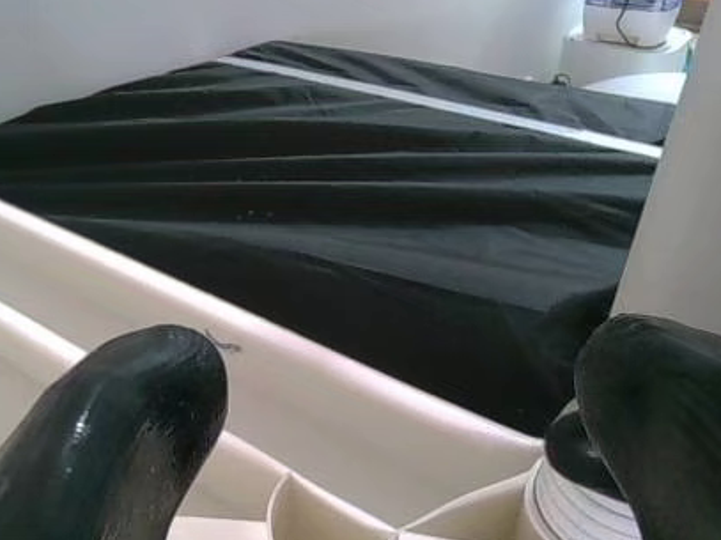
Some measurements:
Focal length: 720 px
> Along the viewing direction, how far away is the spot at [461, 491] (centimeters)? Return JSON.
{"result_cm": 23.5}
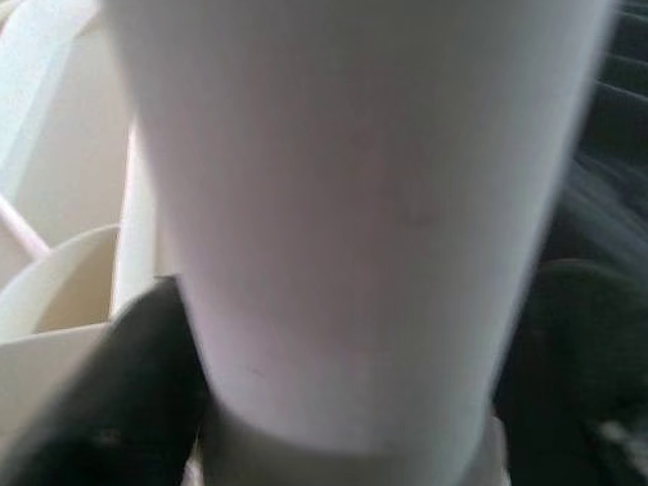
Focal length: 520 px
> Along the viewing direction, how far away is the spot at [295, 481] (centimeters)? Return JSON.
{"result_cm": 6.3}
